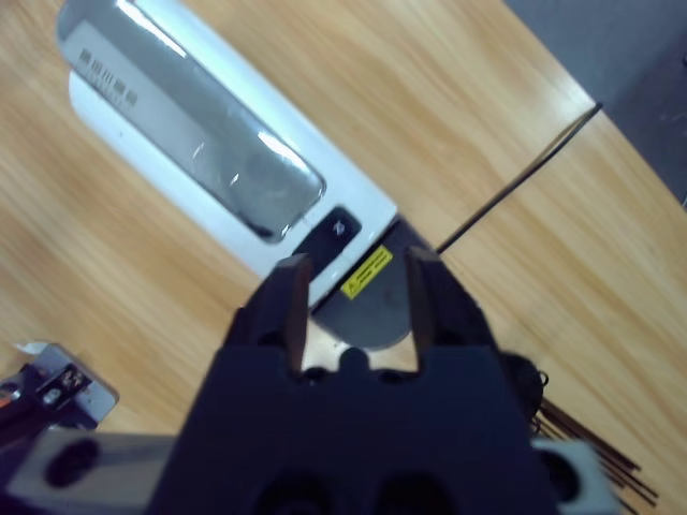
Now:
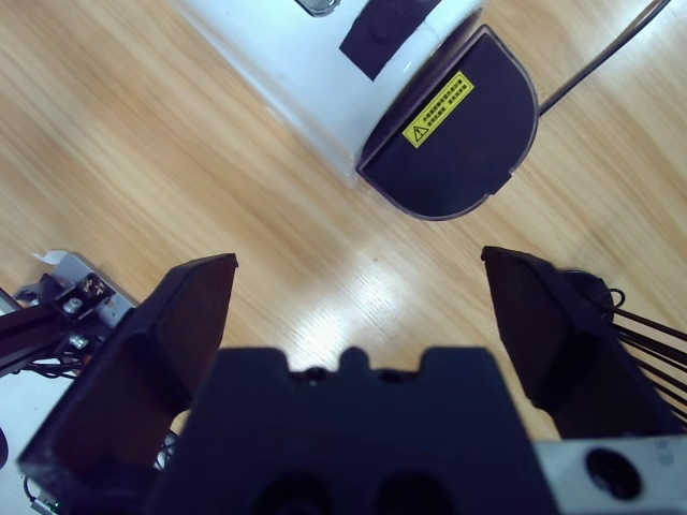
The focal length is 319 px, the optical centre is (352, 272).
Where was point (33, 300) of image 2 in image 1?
[15, 392]
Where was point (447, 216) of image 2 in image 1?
[377, 350]
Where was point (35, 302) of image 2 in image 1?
[17, 393]
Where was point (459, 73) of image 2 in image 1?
[382, 246]
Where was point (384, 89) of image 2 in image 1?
[317, 290]
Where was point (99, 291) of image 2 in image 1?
[77, 382]
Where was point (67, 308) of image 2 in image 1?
[46, 399]
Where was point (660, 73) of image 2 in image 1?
[569, 189]
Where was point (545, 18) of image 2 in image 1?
[470, 150]
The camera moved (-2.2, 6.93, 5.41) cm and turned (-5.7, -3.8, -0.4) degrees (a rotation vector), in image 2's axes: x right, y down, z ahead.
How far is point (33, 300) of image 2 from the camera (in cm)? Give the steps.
Same point in image 1: (15, 392)
Lens distortion: too large to triangulate
Depth by eye ≈ 33.8 cm
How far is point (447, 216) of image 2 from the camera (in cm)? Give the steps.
Same point in image 1: (377, 350)
Lens distortion: small
Without the rotation = (377, 350) rotated by (5.7, 3.8, 0.4) degrees = (397, 318)
Disparity in y = 318 - 216 = 102 px
Pixels from centre = 318 - 272 = 46 px
Depth = (focal length * move down - pixels from centre * move ahead) / disparity = (319 * 6.93 - 46 * 5.41) / 102 = (2210.67 - 248.86) / 102 = 1961.81 / 102 = 19.2 cm
